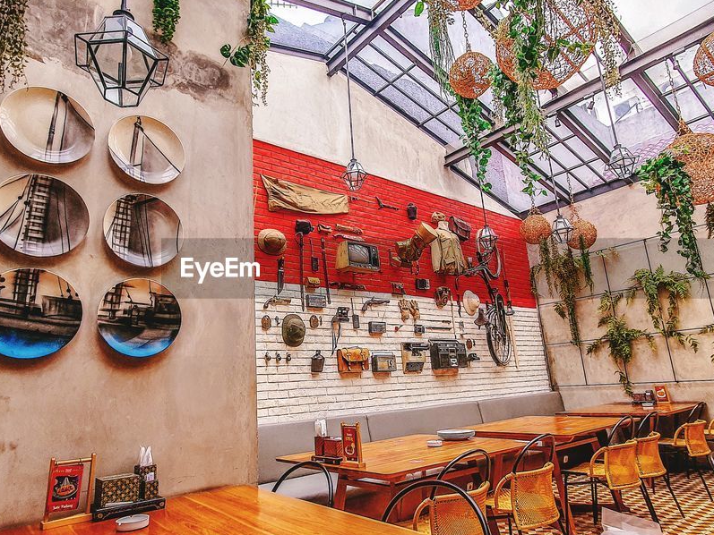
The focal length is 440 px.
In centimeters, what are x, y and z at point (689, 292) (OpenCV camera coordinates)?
(495, 37, 696)

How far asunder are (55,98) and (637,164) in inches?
314

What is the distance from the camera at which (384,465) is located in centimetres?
293

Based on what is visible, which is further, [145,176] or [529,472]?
[529,472]

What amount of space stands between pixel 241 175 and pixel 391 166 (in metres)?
4.52

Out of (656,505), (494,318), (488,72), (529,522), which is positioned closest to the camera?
(529,522)

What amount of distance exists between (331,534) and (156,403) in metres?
1.17

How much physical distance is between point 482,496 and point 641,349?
6131 mm

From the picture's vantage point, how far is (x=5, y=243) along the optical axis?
6.07 feet

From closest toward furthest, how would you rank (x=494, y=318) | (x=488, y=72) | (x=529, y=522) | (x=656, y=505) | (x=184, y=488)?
(x=184, y=488) → (x=529, y=522) → (x=488, y=72) → (x=656, y=505) → (x=494, y=318)

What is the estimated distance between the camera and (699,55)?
3916 millimetres

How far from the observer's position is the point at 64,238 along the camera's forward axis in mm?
2023

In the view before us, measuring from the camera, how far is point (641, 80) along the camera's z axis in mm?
6406

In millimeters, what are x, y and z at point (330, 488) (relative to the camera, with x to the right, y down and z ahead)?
(-145, 1123, 2249)

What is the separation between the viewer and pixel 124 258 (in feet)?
7.20

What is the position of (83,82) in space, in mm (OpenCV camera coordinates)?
(-1450, -977, 2269)

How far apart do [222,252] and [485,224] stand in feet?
18.7

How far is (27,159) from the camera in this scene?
6.58 feet

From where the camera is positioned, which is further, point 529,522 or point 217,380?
point 529,522

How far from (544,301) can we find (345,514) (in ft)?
25.1

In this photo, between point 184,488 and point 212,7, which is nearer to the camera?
point 184,488

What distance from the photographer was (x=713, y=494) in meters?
5.02

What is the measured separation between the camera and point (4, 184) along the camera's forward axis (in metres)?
1.90
